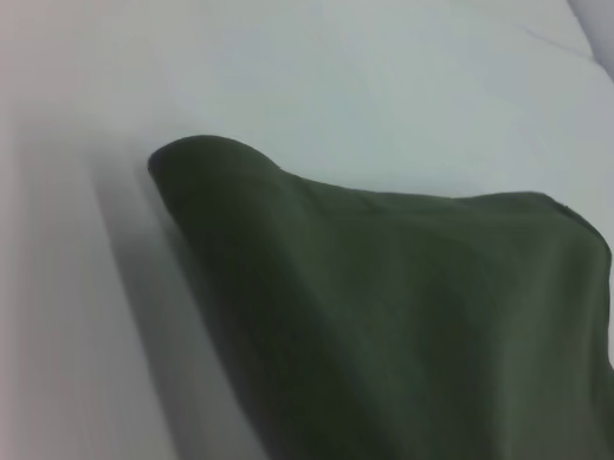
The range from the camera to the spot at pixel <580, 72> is 0.742m.
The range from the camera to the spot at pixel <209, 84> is 0.312m.
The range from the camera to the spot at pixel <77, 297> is 0.218m.
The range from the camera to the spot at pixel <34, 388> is 0.196m.
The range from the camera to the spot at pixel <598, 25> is 0.827m.
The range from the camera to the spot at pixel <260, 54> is 0.350m.
